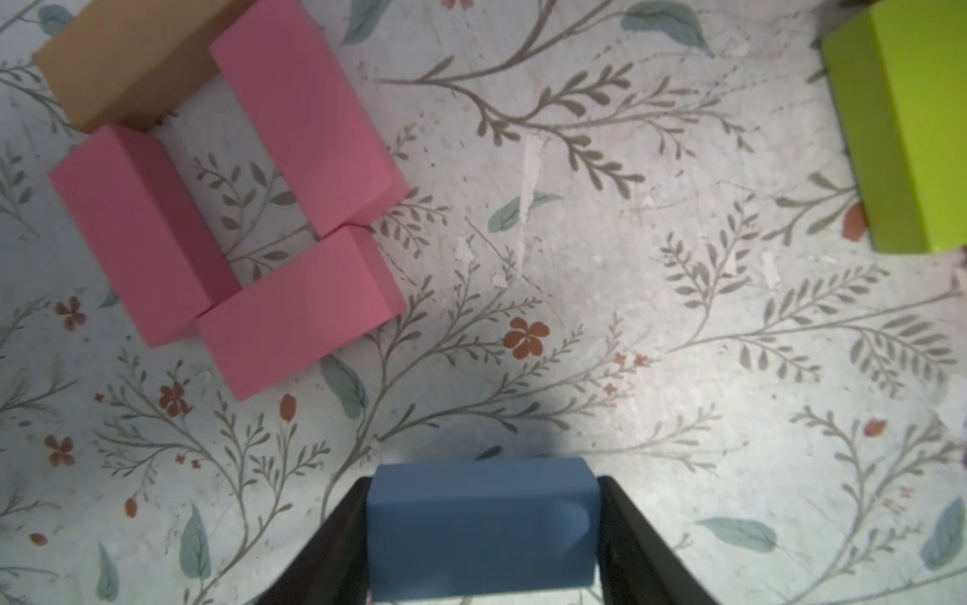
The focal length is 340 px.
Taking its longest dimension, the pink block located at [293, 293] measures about 6cm.
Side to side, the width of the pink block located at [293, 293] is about 3cm.
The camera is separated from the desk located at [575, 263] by 11cm.
